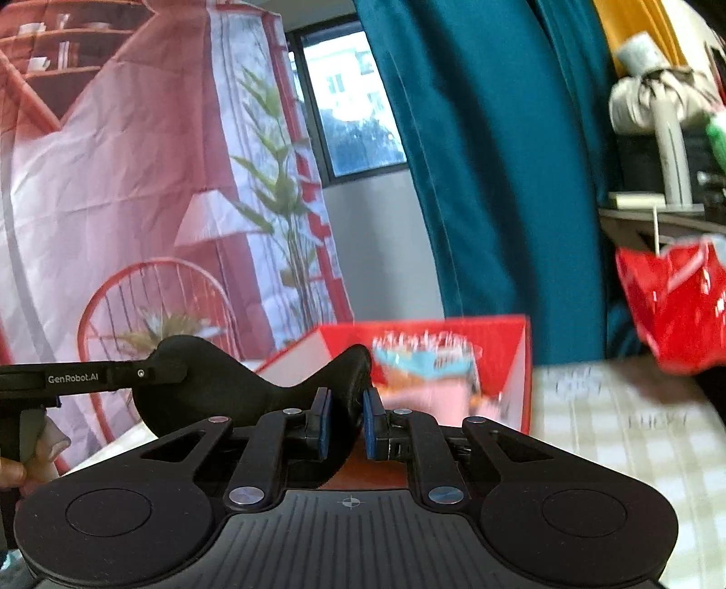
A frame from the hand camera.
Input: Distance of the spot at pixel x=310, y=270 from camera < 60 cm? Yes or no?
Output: no
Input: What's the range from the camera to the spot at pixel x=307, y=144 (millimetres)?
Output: The camera is 1057 mm from the spot at pixel x=307, y=144.
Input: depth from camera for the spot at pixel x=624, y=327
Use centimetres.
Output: Somewhere near 51.2 cm.
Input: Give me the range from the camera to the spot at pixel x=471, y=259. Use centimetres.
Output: About 50.6 cm.
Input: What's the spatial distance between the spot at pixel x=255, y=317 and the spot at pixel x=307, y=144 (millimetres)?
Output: Roughly 631 mm.
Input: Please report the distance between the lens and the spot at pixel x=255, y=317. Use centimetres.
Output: Looks like 88.1 cm.
